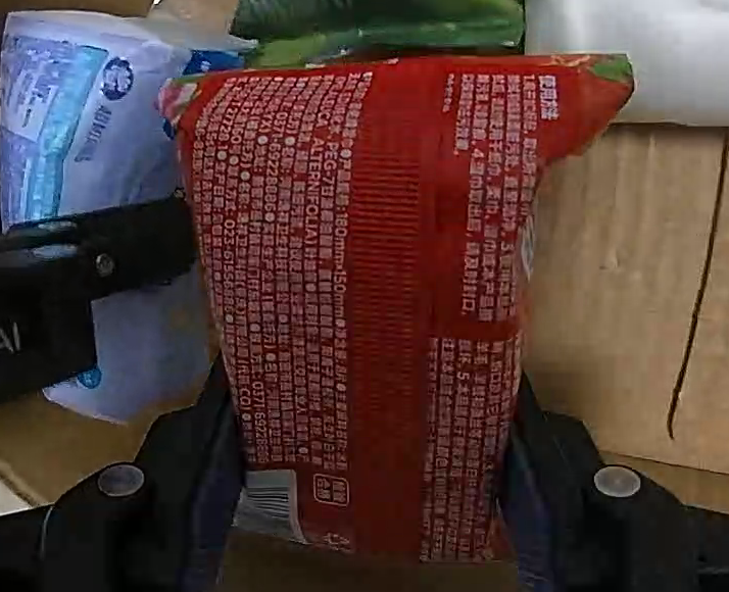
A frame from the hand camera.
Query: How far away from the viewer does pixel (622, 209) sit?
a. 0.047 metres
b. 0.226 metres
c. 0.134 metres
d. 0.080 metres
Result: c. 0.134 metres
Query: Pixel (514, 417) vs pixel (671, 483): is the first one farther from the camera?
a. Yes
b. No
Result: b. No
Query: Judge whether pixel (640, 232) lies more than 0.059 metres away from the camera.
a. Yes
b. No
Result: a. Yes
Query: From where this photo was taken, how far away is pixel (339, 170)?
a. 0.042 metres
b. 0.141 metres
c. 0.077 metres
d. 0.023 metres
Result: c. 0.077 metres
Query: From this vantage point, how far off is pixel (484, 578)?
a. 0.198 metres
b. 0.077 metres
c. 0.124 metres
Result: c. 0.124 metres
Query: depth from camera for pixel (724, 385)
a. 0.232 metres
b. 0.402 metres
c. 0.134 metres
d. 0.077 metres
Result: c. 0.134 metres
